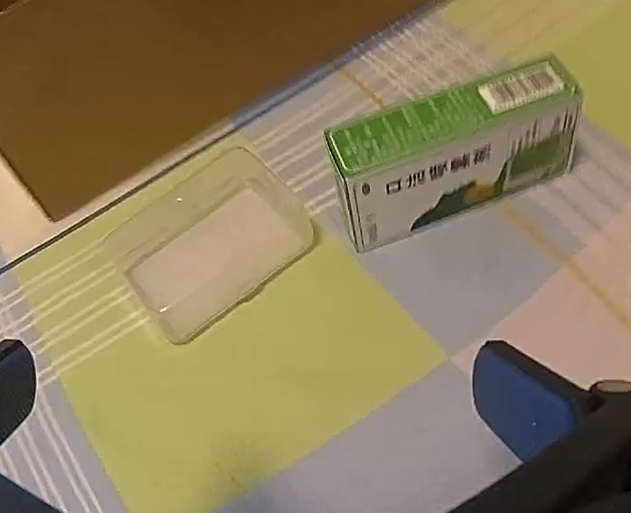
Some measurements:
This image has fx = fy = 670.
Query: i need the depth for the spot at (70, 253)
(in m)
Result: 0.335 m
Query: Can you tell how far the cardboard box at (233, 6) is from the camera (m)?
Result: 0.310 m
Query: how far away is the spot at (175, 265) from the camera in this shot
(in m)
Result: 0.325 m
Query: What depth does the camera see the spot at (565, 81) at (m)?
Result: 0.279 m
